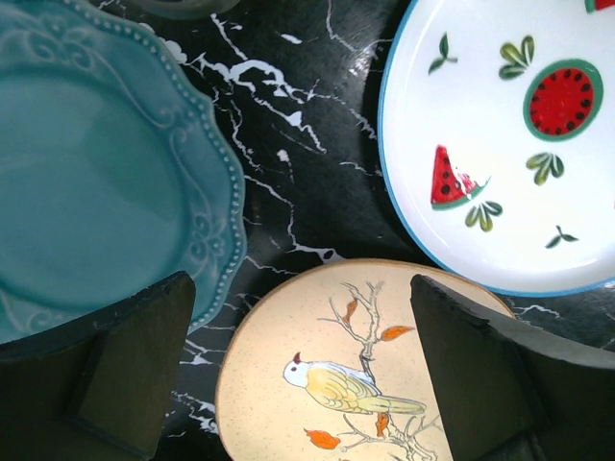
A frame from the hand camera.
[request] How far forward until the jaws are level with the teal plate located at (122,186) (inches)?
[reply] 3 in forward.
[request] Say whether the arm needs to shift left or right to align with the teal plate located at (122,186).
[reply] Pretty sure it's left.
